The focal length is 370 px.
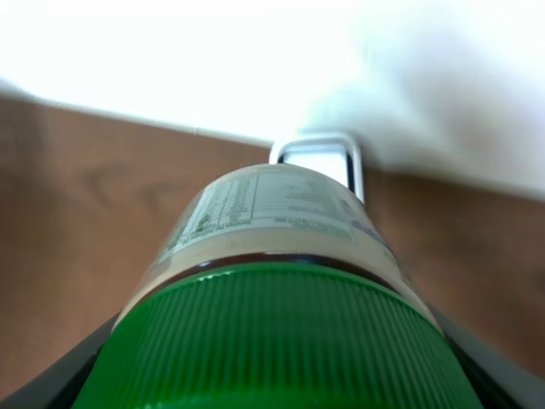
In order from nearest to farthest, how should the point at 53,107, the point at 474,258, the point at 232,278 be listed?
the point at 232,278 → the point at 474,258 → the point at 53,107

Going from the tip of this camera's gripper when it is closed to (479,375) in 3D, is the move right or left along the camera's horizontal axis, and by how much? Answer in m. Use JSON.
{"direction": "right", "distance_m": 0.037}

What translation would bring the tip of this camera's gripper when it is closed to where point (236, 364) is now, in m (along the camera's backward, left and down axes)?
(0.043, 0.002, -0.012)

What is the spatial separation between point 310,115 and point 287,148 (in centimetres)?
5.8

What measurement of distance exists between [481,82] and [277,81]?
0.175 meters

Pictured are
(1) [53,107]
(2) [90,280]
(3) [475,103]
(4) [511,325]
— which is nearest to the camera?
(3) [475,103]

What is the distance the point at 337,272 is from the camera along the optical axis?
0.068 meters

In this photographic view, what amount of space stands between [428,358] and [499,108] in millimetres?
324

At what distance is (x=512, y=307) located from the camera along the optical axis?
1.197 ft

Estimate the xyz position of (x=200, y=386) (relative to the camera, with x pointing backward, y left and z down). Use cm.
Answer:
(-5.0, 1.0, 2.5)

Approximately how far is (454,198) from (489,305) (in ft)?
0.386

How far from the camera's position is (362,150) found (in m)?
0.425

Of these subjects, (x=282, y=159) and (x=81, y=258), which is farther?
(x=81, y=258)

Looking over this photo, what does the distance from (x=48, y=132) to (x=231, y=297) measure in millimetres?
564

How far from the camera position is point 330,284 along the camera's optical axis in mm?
66

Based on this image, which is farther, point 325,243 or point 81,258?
point 81,258

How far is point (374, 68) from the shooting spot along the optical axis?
31.3 centimetres

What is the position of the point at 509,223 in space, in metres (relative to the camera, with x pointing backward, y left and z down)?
(-0.399, -0.254, 0.020)

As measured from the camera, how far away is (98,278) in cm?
41.8

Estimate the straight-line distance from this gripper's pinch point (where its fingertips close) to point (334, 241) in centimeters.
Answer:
3.6

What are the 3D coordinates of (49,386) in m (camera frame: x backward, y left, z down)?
(-0.059, 0.037, 0.030)

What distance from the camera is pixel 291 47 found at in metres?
0.315

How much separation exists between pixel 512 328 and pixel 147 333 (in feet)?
1.310

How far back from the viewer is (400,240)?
0.403 m

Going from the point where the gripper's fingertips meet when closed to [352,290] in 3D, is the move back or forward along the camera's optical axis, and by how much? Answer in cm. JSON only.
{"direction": "back", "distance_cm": 2.9}

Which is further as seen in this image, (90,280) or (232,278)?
(90,280)

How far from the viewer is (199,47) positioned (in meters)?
0.345
